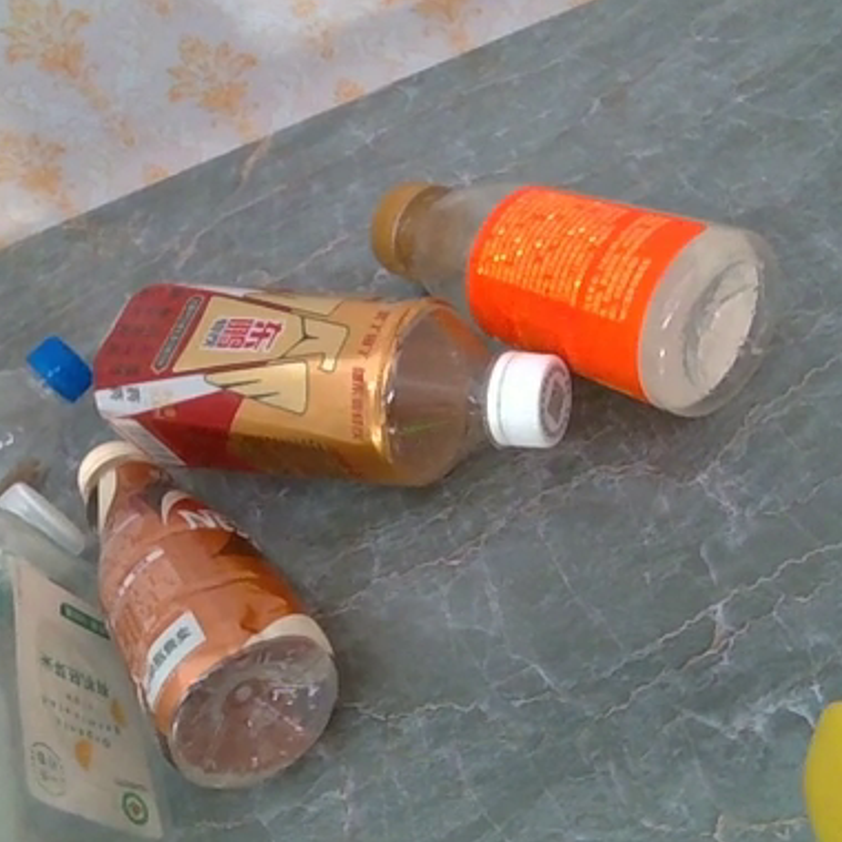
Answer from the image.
Q: If someone accidentally deleted half the image and the blue cap at (56, 360) survived, which half went, left or right?
A: right
Q: Going by the picture, should the orange-labelled bottle at (652, 302) be shifted right or left to make it less off-centre?
A: left
Q: Taking x as the pixel column, increasing rightward, which object would argmax over x return: the orange-labelled bottle at (652, 302) or the blue cap at (56, 360)?
A: the orange-labelled bottle
Q: When painting this scene from back to front, would the blue cap at (56, 360) be painted before the orange-labelled bottle at (652, 302)?
A: yes
